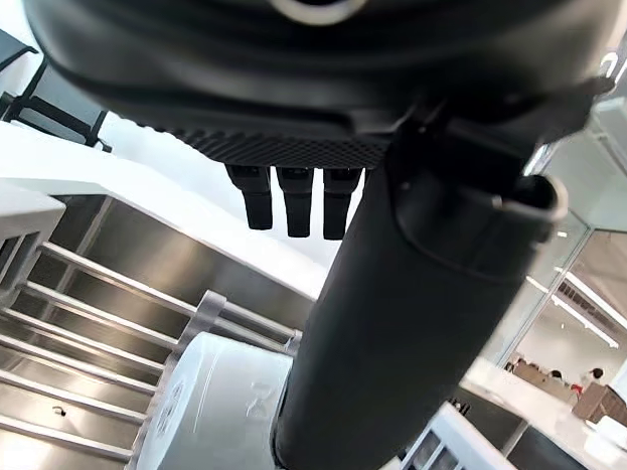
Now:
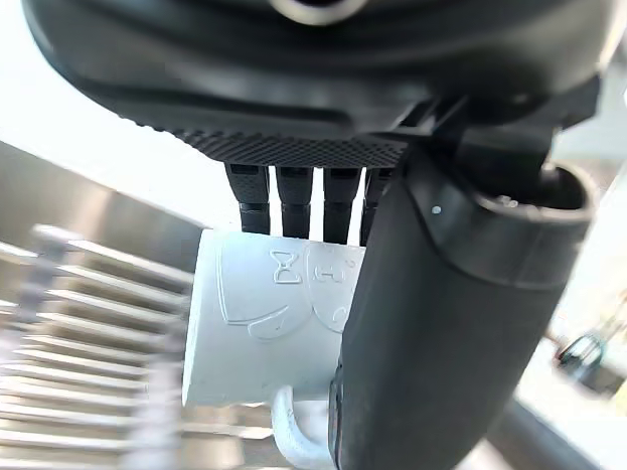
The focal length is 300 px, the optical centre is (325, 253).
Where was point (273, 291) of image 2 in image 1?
hidden
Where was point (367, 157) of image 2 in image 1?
on the gripper
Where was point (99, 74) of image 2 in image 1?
on the gripper
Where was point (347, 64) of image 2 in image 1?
on the gripper
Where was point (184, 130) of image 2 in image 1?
on the gripper
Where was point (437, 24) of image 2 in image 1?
on the gripper
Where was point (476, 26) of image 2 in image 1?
on the gripper
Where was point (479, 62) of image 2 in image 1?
on the gripper
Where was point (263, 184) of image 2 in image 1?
on the gripper
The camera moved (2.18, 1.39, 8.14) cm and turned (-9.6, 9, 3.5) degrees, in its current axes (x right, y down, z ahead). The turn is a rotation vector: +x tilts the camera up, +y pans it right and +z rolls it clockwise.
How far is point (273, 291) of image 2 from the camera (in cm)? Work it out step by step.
In image 1: hidden, so can't triangulate
Depth ≈ 9.8 cm
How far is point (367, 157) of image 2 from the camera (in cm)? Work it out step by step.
In image 1: it moves with the camera, so can't triangulate
Depth ≈ 7.1 cm
